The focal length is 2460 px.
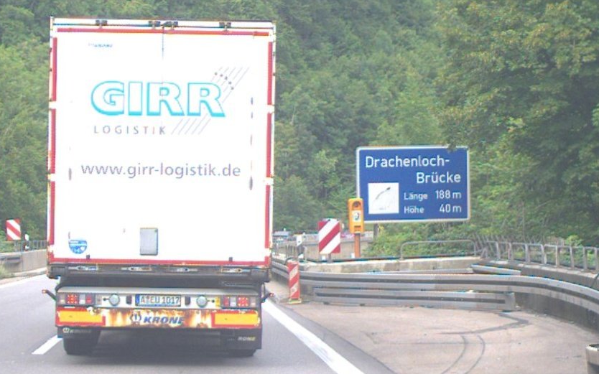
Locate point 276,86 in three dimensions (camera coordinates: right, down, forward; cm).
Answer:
(-25, -109, 2699)

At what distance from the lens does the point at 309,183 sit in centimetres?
2713

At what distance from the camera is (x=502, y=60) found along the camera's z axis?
56070 mm

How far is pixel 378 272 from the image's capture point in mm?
53967

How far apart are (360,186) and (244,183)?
3090cm

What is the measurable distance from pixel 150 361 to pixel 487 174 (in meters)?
37.8

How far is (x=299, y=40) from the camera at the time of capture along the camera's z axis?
87.5 ft

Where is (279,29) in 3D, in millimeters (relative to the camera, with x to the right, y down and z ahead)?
(-228, -1707, 26905)

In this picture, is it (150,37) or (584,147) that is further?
(584,147)

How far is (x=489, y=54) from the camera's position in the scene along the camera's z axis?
192 ft

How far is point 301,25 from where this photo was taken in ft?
88.4

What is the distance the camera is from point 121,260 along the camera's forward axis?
1059 inches

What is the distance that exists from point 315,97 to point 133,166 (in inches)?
83.7

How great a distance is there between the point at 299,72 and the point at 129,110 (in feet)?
6.31

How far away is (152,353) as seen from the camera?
3015 centimetres

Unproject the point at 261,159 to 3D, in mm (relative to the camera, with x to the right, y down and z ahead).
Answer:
(-414, -303, 26974)

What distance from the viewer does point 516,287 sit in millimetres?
47694

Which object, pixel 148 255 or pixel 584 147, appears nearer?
pixel 148 255

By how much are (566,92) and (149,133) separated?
30131 mm

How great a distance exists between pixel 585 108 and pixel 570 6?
21.8 feet
